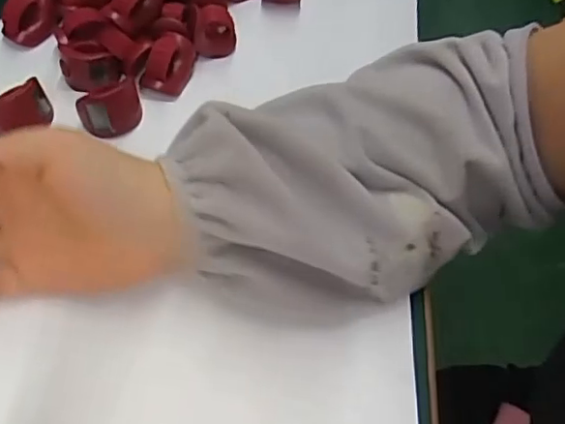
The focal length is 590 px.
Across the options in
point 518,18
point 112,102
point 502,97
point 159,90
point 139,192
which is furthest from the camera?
point 518,18

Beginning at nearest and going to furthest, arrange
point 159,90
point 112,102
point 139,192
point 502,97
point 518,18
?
point 139,192 → point 502,97 → point 112,102 → point 159,90 → point 518,18

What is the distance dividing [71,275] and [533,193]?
0.24m

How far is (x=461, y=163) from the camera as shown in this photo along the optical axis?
0.986 feet

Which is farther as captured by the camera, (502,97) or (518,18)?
(518,18)

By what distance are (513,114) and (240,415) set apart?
207mm

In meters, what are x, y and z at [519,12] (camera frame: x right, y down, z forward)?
(0.674, -0.577, 1.745)

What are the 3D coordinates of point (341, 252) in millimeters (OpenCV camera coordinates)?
(28, 19, 288)

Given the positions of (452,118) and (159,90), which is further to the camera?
(159,90)

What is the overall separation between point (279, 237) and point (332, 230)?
1.05 inches

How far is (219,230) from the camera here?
281mm

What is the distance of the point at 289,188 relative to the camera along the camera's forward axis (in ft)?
0.93

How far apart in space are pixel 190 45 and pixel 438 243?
0.672 feet

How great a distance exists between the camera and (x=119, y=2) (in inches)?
14.31

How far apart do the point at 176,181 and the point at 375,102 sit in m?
0.11

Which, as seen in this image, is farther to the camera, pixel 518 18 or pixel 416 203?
pixel 518 18

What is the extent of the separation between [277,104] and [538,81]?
5.32 inches

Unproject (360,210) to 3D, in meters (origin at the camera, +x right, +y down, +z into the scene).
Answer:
(0.037, -0.001, 0.292)

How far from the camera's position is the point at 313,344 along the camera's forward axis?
0.33 metres

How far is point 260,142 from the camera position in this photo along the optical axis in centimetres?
29.1

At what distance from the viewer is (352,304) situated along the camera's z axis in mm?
315

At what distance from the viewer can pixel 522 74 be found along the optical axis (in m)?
0.31

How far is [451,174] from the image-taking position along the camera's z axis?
30.3cm
